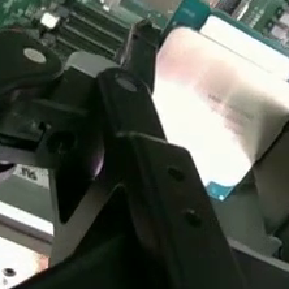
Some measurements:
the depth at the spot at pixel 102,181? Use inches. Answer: Approximately 3.8 in.
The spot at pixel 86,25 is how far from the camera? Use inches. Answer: Approximately 12.9 in.
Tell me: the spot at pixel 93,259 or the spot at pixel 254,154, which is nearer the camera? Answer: The spot at pixel 93,259.
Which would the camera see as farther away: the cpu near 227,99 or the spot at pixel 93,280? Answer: The cpu near 227,99.
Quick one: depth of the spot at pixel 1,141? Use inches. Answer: Approximately 4.1 in.
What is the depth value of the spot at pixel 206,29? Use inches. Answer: Approximately 5.6 in.
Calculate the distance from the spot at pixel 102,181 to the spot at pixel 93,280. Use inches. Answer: Approximately 1.1 in.
